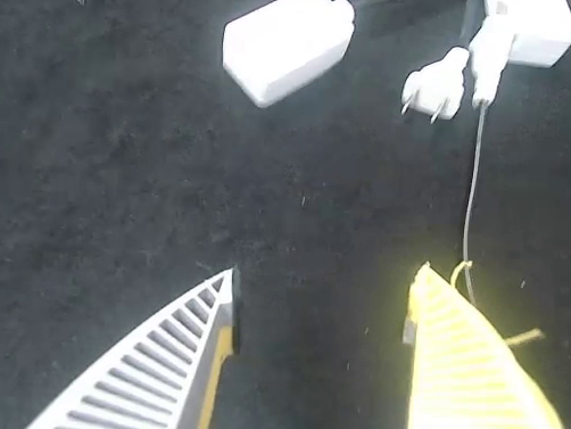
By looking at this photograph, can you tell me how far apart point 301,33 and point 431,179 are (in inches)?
3.13

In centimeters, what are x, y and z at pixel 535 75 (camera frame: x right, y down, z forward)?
(12.2, -6.8, 25.2)

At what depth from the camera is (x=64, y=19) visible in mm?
216

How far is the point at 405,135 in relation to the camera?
0.221 m

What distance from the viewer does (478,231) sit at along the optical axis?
208 millimetres

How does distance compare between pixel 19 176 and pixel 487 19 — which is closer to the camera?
pixel 19 176

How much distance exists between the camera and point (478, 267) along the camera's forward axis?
201mm

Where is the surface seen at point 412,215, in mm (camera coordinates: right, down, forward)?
(50, 0, 205)

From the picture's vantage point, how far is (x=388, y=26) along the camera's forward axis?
246 mm

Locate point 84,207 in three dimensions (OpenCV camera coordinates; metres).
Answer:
(-0.071, -0.002, 0.184)

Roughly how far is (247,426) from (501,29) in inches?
7.94

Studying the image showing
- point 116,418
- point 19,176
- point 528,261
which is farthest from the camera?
point 528,261

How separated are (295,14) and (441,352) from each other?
15.8 centimetres

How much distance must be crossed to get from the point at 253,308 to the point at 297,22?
0.115 m

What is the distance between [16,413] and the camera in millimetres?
155

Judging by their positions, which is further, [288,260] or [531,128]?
[531,128]

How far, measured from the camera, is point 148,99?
0.206m

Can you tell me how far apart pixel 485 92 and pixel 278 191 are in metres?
0.109

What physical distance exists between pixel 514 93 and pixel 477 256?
0.091 metres

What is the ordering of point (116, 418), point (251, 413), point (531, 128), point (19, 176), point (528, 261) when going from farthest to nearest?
point (531, 128) > point (528, 261) > point (19, 176) > point (251, 413) > point (116, 418)

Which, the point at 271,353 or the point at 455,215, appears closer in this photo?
the point at 271,353

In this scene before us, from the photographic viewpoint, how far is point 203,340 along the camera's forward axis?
3.95 inches

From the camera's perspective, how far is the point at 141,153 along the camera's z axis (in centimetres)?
19.6
